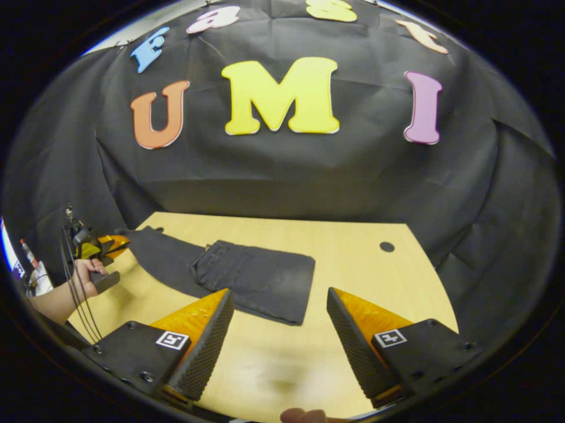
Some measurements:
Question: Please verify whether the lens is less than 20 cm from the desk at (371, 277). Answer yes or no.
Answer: no

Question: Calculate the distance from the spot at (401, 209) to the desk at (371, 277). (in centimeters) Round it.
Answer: 33 cm

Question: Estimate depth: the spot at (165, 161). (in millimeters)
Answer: 588 mm

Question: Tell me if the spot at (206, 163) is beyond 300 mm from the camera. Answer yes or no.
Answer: yes

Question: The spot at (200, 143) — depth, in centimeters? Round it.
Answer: 56 cm

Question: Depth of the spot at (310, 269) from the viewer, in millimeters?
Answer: 446 mm

